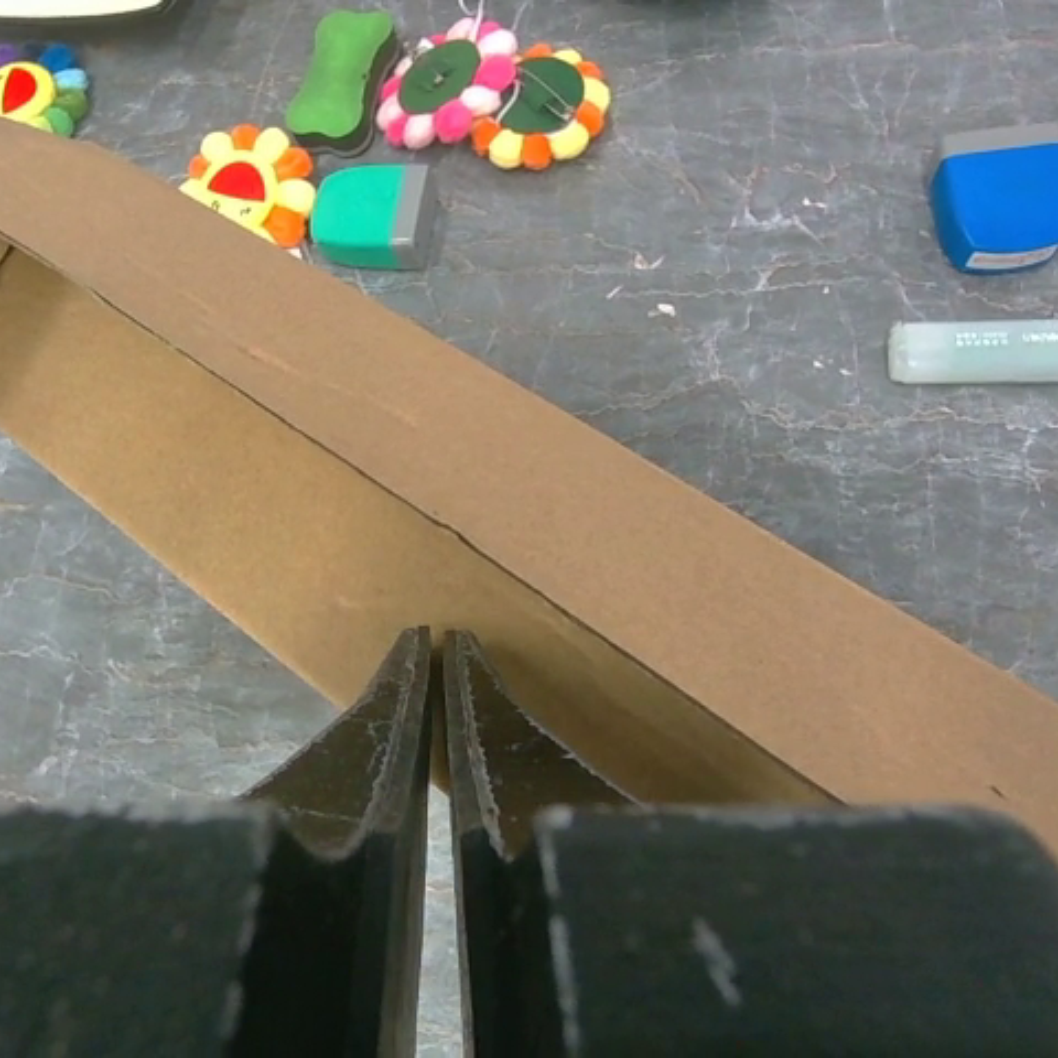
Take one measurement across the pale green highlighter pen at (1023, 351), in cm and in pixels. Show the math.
Real span: about 2.2 cm
Edge pixels: (1023, 322), (1023, 382)
Span in pixels = 382 - 322 = 60 px
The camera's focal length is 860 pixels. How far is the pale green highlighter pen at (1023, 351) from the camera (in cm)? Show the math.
Depth = focal length * real span / span in pixels = 860 * 2.2 / 60 = 31.5 cm
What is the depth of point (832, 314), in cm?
34.2
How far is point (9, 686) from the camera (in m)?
0.372
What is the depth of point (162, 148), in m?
0.443
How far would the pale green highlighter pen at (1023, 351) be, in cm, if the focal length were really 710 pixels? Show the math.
Depth = focal length * real span / span in pixels = 710 * 2.2 / 60 = 26.0 cm
